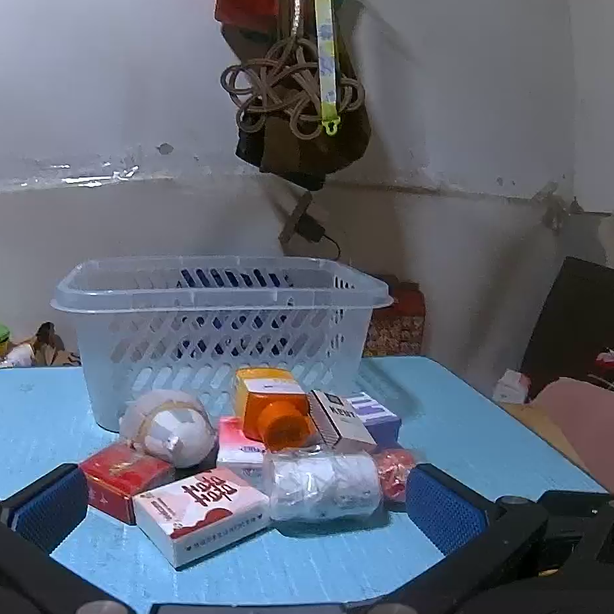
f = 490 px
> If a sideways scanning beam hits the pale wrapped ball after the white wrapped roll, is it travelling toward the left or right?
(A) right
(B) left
(B) left
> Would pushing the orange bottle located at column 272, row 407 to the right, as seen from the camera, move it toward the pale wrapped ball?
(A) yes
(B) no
(B) no
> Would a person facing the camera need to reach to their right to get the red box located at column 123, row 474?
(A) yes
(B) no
(A) yes
